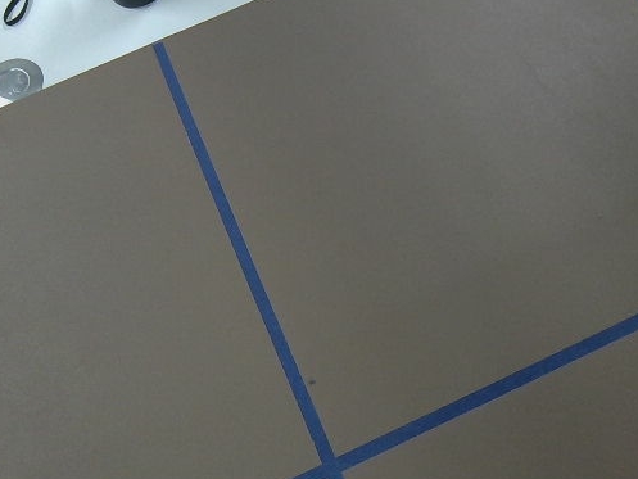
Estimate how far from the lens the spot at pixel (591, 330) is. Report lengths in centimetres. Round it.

approx. 42 centimetres

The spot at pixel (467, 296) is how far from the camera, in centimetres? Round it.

approx. 44 centimetres

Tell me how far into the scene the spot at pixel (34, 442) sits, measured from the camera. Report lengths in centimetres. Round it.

approx. 44 centimetres

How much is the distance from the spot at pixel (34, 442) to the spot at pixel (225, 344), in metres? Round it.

approx. 0.16 metres

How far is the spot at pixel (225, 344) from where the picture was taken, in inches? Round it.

approx. 18 inches

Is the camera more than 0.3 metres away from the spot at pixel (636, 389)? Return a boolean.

true

